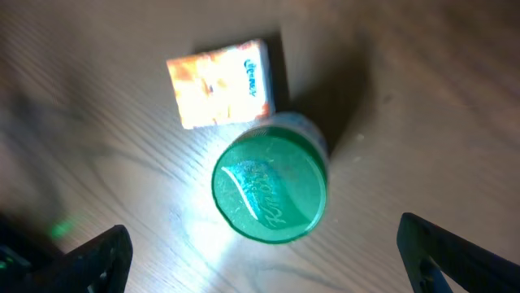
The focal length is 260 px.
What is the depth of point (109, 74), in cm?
24.2
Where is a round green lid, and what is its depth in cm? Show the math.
Location: (270, 172)
Opposite edges: (269, 127), (269, 242)
Span in pixels = 242 - 127 = 115 px
Real span ≈ 6.8 cm
Distance = focal length × real span / span in pixels = 260 × 6.8 / 115 = 15.4 cm
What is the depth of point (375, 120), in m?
0.200
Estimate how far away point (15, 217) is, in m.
0.333
